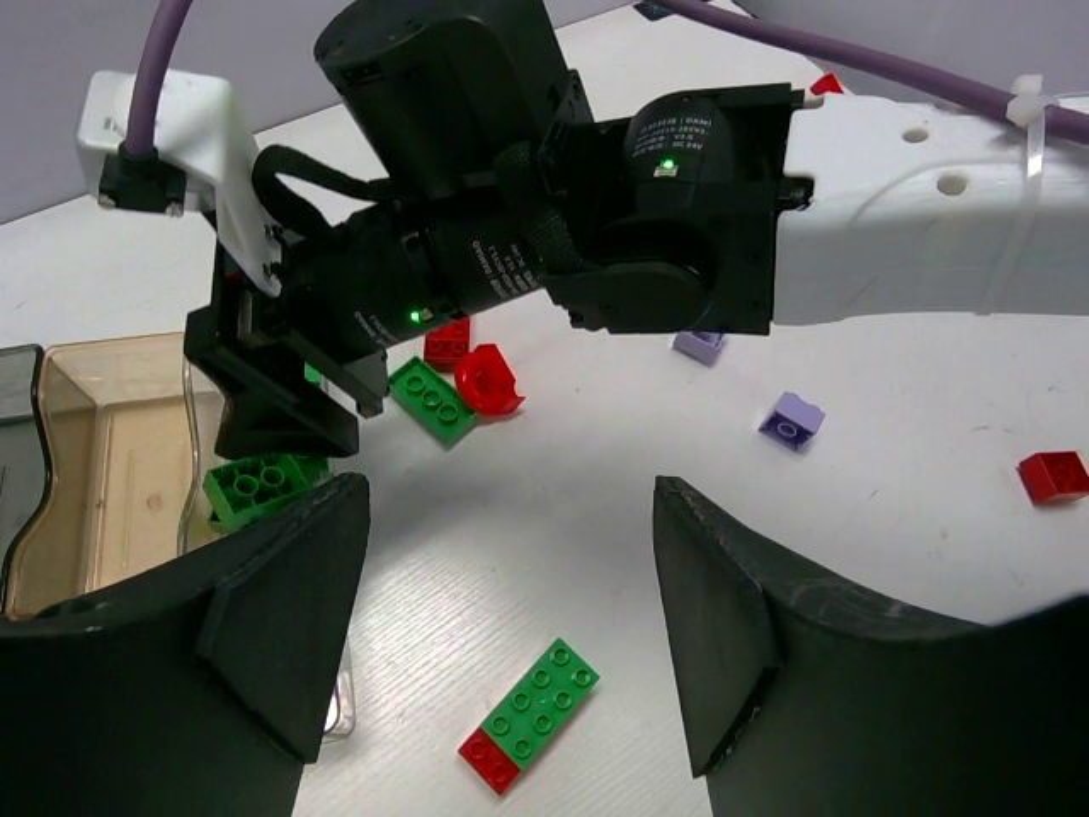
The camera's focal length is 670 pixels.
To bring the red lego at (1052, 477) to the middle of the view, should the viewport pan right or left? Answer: right
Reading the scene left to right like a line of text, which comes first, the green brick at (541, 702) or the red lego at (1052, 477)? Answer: the green brick
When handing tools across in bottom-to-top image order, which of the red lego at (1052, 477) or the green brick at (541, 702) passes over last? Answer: the red lego
